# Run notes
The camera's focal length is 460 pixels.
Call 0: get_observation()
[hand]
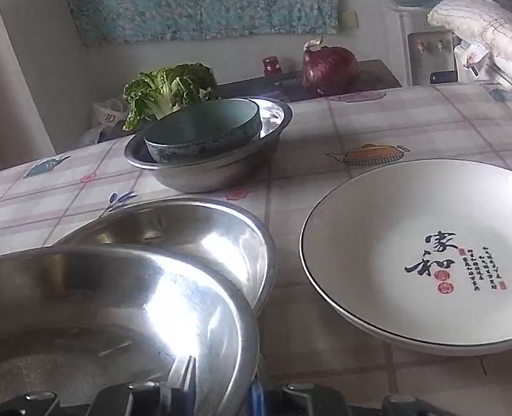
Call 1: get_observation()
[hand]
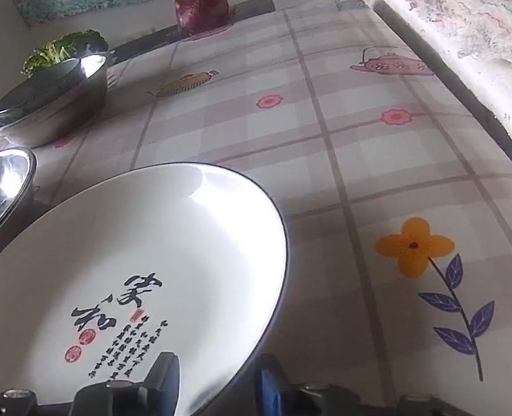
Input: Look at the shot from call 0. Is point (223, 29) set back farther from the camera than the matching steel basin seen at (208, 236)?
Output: yes
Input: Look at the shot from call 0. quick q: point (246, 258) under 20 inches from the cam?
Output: yes
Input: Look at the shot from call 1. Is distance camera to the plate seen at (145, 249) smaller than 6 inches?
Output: no
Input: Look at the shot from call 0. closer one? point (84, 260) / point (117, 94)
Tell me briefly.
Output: Between point (117, 94) and point (84, 260), the nearer to the camera turns out to be point (84, 260).
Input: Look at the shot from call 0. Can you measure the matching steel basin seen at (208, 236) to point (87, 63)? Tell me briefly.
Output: The straight-line distance between the matching steel basin seen at (208, 236) and point (87, 63) is 82.2 inches.
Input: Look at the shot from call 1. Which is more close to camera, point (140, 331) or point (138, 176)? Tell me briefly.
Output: From the camera's viewpoint, the closer of point (140, 331) and point (138, 176) is point (140, 331).
